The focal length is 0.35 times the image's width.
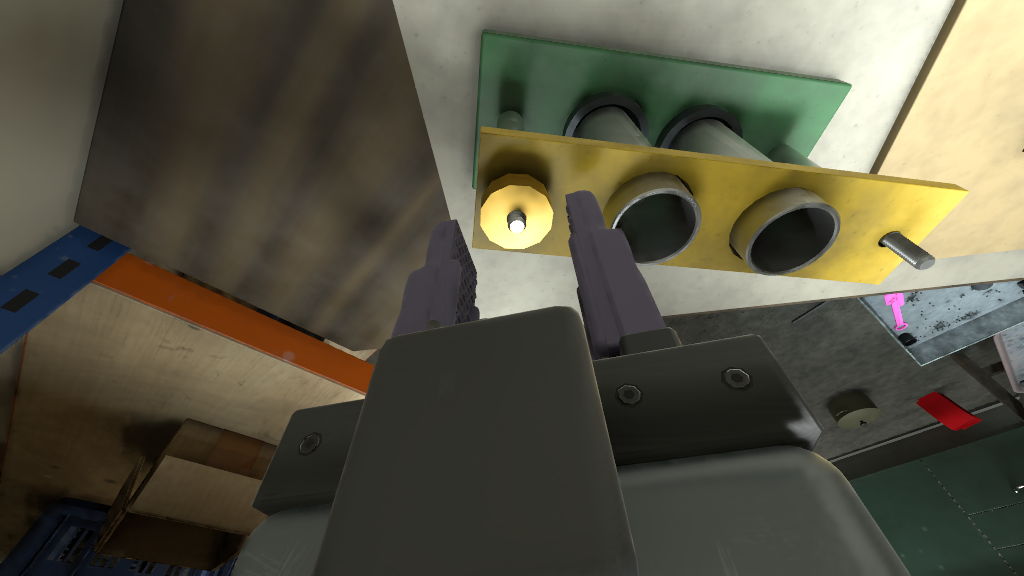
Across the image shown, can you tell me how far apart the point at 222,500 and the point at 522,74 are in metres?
0.521

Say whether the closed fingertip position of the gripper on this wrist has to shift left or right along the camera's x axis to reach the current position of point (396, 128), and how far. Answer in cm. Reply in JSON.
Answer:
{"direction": "left", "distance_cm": 8.4}

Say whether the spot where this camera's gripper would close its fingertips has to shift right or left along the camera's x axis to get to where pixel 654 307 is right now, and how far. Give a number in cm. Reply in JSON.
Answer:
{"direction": "right", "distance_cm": 3.2}

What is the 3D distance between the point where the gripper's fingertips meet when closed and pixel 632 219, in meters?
0.090

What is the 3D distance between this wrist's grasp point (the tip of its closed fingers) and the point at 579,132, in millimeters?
127

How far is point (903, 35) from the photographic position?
0.245 m

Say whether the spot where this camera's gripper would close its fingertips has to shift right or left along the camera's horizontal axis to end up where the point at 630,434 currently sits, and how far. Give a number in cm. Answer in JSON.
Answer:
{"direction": "right", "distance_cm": 1.7}

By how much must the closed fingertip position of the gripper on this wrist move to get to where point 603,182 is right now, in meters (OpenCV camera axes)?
(0.039, -0.026, 0.017)

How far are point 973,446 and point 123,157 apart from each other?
3.343 meters

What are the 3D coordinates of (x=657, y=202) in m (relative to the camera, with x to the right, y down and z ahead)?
(0.080, -0.047, 0.212)

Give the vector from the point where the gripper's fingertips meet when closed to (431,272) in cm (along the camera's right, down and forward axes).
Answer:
(-2.8, 1.6, -3.2)

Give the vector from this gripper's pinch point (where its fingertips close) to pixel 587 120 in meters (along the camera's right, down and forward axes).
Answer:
(0.046, -0.085, 0.089)

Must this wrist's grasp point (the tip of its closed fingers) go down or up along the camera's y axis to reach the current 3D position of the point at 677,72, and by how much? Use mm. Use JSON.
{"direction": "up", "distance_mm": 113}

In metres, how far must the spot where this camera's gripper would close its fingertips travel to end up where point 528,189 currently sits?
0.020

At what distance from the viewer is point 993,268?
37.4cm

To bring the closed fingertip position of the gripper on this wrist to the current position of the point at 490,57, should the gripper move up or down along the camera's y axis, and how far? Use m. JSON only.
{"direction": "up", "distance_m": 0.118}

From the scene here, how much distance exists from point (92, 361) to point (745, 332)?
1904 millimetres

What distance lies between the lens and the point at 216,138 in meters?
0.276

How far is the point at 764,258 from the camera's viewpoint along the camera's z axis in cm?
20.2

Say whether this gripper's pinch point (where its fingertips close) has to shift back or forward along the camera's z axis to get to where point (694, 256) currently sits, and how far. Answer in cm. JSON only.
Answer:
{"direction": "forward", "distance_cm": 4.5}
